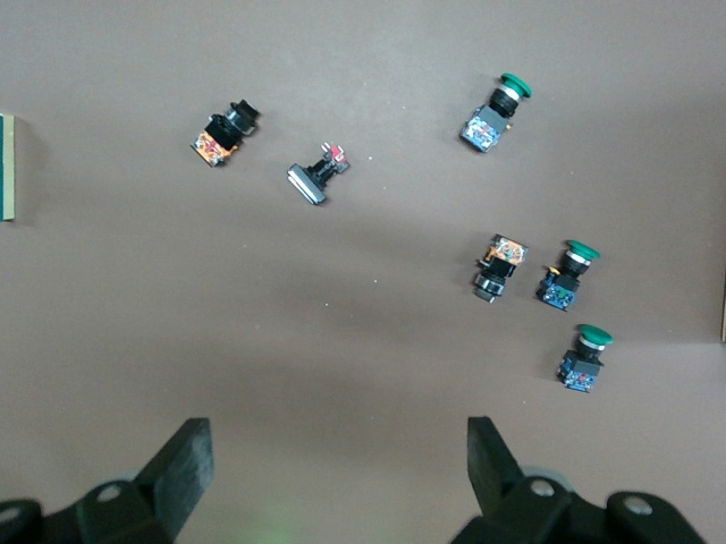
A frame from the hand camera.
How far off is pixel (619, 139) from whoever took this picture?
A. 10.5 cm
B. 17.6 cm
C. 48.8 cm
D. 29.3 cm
C
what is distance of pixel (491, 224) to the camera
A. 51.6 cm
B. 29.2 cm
A
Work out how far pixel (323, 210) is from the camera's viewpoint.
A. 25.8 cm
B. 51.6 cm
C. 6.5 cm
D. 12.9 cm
B
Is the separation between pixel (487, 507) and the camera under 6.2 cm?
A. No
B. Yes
A
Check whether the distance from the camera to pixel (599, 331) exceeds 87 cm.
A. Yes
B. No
B
